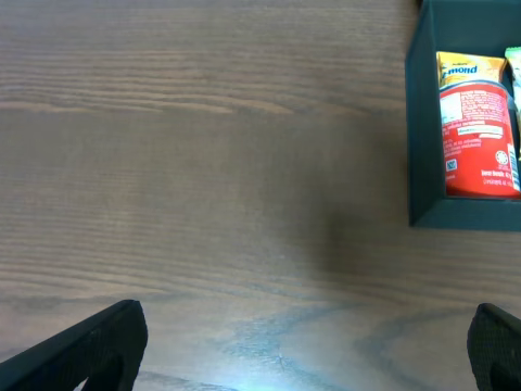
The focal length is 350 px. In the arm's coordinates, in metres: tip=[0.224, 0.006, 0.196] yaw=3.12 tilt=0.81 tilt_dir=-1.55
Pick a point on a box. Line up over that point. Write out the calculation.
Box: pixel (491, 30)
Where the gripper would land: (313, 324)
Gap right in the picture ≈ 0.165 m
Gap up in the picture ≈ 0.254 m
Picture right, in the arm's axes = (cos(yaw), sin(yaw)) = (cos(3.12), sin(3.12)) = (-1.000, 0.022)
Picture up, in the arm's axes = (-sin(yaw), cos(yaw)) = (-0.022, -1.000)
Move = gap right × picture right + gap up × picture up = 0.165 × (-1.000, 0.022) + 0.254 × (-0.022, -1.000) = (-0.171, -0.250) m
New position = tip + move = (0.224, 0.006) + (-0.171, -0.250) = (0.053, -0.244) m
Length of the move = √((-0.171)² + (-0.250)²) = 0.303 m
Lined up before moving (within 0.02 m)? 0.303 ≥ 0.02, so no
